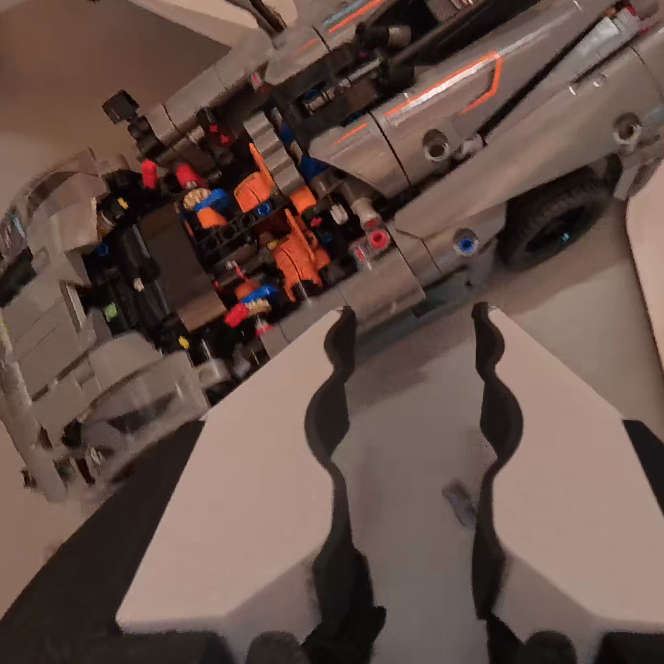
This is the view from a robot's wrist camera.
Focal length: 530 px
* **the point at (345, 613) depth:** 7.8 inches
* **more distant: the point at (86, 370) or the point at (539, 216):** The point at (86, 370)
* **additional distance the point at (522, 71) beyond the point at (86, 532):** 3.1 inches
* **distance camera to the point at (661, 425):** 6.9 inches
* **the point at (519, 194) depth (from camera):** 6.8 inches
